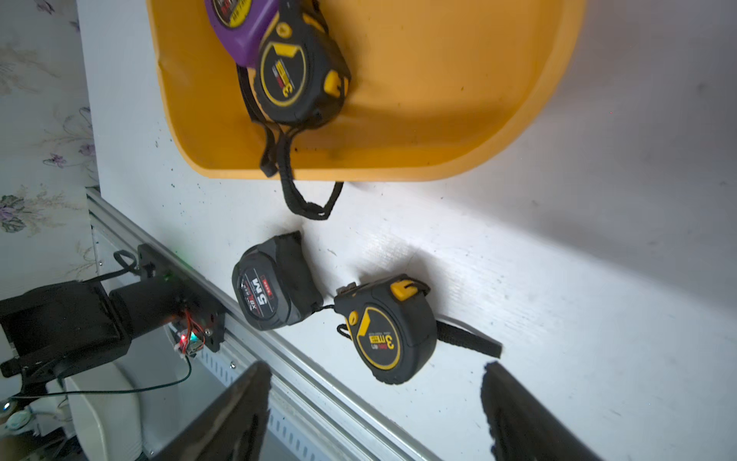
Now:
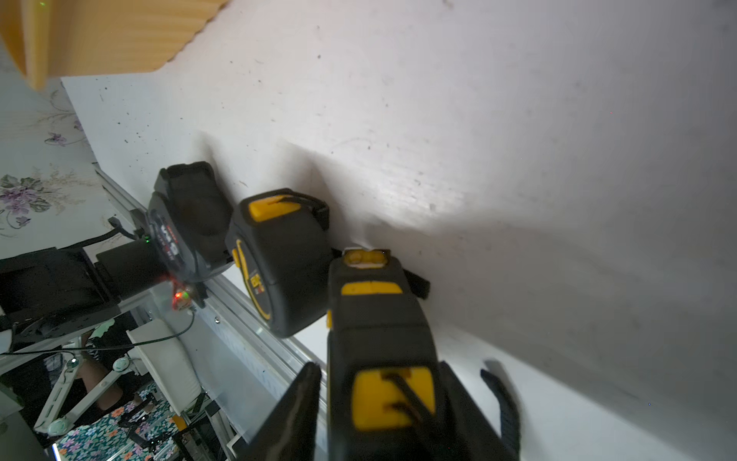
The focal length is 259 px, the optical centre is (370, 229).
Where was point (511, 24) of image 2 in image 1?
[566, 221]
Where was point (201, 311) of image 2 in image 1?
[208, 356]
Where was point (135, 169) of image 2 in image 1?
[171, 210]
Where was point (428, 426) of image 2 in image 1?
moved
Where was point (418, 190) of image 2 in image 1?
[498, 285]
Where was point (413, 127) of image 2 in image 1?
[502, 251]
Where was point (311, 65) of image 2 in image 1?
[433, 200]
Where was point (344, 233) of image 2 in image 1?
[429, 303]
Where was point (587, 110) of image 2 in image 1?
[600, 266]
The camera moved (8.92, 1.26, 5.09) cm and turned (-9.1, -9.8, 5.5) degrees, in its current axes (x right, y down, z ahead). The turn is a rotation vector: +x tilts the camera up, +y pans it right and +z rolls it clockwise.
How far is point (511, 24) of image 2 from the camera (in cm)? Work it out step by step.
Match in image 1: (566, 221)
Lens distortion: small, but non-square pixels can throw off triangulation
Estimated depth: about 6.4 cm
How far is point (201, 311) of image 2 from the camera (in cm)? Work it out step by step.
Match in image 1: (208, 356)
Lens distortion: small, but non-square pixels can throw off triangulation
Estimated depth: about 37.6 cm
